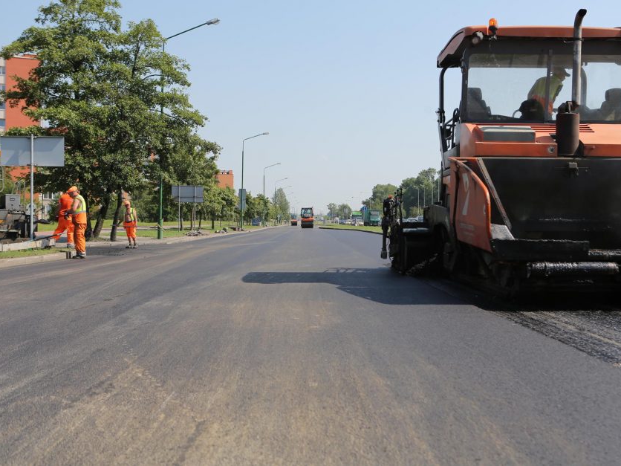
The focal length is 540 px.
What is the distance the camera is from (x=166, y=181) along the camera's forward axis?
83.4 ft

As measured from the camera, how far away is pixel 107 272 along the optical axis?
1097 cm

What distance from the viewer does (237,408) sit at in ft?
10.7

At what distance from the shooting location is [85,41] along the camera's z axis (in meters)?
22.8

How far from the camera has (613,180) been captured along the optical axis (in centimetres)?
651

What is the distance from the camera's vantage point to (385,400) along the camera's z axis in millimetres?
3376

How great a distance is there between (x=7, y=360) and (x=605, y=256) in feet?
20.2

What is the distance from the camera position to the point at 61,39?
23329 millimetres

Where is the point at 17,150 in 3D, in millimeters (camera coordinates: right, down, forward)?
(-8751, -2461, 16128)

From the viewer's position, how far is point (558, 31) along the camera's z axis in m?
7.46

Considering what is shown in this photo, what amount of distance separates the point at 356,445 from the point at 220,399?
3.40ft

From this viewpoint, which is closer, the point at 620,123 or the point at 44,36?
the point at 620,123

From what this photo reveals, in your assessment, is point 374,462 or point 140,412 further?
point 140,412

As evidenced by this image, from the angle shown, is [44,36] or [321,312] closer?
[321,312]

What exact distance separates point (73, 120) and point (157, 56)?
5481 mm

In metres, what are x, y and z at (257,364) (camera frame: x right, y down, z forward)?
(-0.41, 1.02, 4.20)

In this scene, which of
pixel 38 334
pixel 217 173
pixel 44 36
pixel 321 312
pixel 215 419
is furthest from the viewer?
pixel 217 173

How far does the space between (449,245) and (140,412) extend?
6.06 meters

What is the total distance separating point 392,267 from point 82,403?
345 inches

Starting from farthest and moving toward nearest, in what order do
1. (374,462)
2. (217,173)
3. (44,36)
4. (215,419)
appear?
(217,173) > (44,36) > (215,419) > (374,462)

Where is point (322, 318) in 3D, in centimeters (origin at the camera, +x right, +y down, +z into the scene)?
(14, 96, 607)

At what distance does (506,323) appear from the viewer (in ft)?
18.6

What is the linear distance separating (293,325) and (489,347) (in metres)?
2.02
